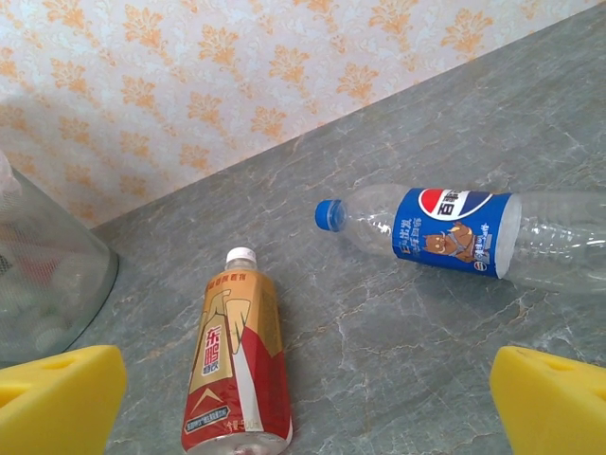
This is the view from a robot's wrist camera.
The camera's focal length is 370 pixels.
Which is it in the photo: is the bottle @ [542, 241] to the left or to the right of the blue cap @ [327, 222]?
Right
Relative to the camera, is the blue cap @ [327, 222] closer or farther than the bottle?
Farther
